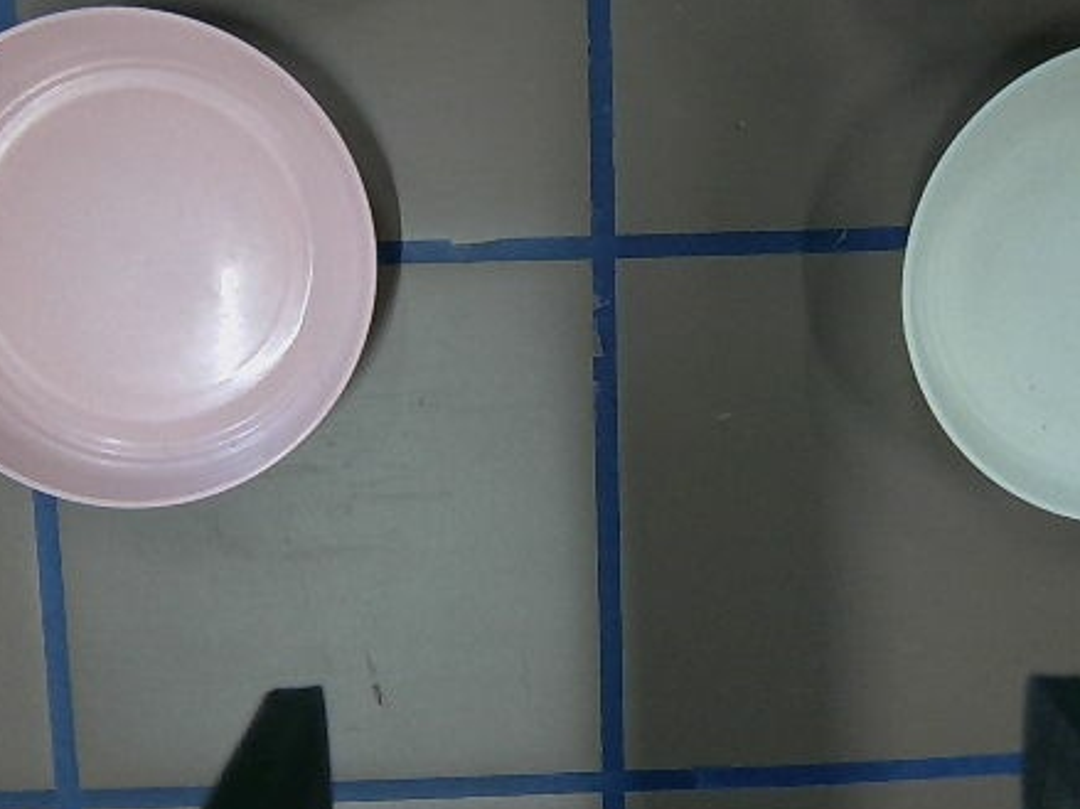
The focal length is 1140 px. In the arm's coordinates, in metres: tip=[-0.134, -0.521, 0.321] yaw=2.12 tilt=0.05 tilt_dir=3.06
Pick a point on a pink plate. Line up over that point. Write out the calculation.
Pink plate: at (126, 244)
Spot straight below the gripper: (591, 378)
Offset right in the picture ≈ -0.192 m
Offset up in the picture ≈ 0.061 m
Picture right, in the arm's axes = (cos(yaw), sin(yaw)) = (cos(2.12), sin(2.12)) = (-0.522, 0.853)
Picture up, in the arm's axes = (-sin(yaw), cos(yaw)) = (-0.853, -0.522)
Move = offset right × picture right + offset up × picture up = -0.192 × (-0.522, 0.853) + 0.061 × (-0.853, -0.522) = (0.048, -0.196) m
New position = tip + move = (-0.134, -0.521) + (0.048, -0.196) = (-0.086, -0.717) m
Distance to move = √(0.048² + (-0.196)²) = 0.202 m
Lined up to begin with (within 0.02 m)? 0.202 ≥ 0.02, so no
